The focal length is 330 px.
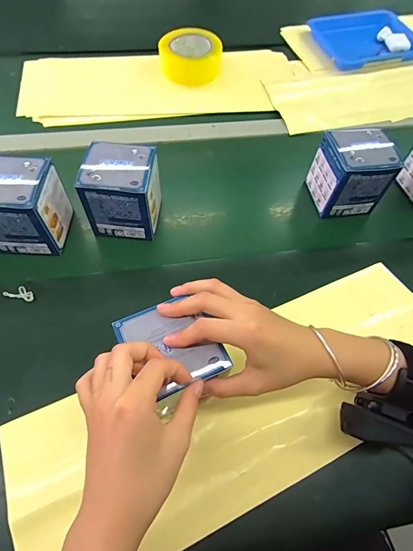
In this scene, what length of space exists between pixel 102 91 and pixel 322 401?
0.635 meters

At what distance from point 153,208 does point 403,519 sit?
42.1cm

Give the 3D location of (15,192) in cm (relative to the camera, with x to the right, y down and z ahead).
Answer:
(-20.9, -9.0, 35.8)

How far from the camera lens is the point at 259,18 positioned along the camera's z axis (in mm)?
1180

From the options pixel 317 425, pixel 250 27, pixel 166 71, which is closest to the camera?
pixel 317 425

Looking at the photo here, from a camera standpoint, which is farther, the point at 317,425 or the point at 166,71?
the point at 166,71

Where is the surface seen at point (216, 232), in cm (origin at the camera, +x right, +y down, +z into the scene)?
(2.0, -8.4, 63.6)

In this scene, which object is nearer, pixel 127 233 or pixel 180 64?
pixel 127 233

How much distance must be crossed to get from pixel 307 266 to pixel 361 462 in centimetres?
23.1

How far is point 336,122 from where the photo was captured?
0.600m

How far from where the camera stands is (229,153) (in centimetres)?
57.6

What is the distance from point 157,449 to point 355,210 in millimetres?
427

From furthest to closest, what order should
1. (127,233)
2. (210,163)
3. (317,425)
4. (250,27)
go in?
(250,27)
(210,163)
(127,233)
(317,425)

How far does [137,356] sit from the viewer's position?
0.818 ft

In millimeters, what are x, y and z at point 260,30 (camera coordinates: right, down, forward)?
(201, -910, 1219)

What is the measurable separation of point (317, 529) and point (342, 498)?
37 mm

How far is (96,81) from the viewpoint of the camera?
2.028ft

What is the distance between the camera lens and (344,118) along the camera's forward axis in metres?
0.615

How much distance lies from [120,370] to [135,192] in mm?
215

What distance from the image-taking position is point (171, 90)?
25.51 inches

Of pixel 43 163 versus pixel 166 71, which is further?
pixel 166 71

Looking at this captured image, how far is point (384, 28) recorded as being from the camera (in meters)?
0.723

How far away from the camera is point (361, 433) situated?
304 mm
